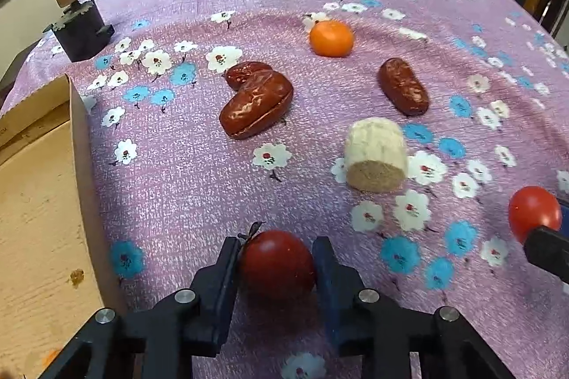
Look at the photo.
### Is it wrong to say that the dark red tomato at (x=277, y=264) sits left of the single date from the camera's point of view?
No

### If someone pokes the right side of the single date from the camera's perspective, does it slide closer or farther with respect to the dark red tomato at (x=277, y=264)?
Closer

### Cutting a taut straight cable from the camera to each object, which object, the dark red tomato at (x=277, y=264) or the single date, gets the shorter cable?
The dark red tomato

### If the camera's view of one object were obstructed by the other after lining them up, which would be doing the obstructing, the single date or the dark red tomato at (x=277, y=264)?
The dark red tomato

